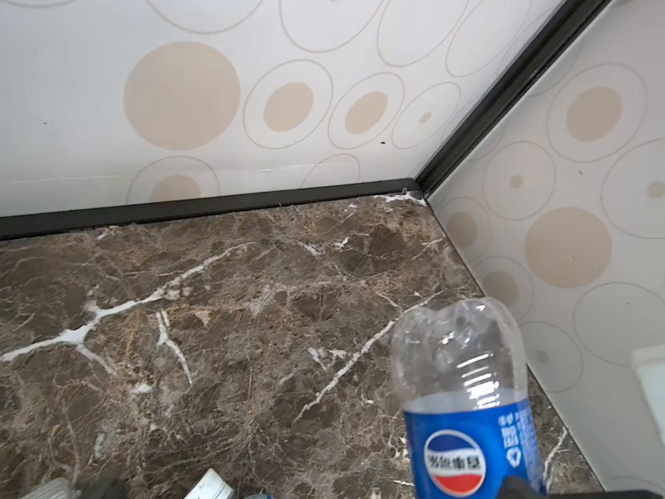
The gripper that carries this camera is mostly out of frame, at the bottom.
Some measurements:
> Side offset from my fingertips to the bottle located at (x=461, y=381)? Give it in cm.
Right 7.0 centimetres.
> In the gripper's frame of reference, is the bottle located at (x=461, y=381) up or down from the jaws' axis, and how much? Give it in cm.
Down 2.4 centimetres.
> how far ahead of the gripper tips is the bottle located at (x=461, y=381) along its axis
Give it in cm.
Approximately 7.0 centimetres.
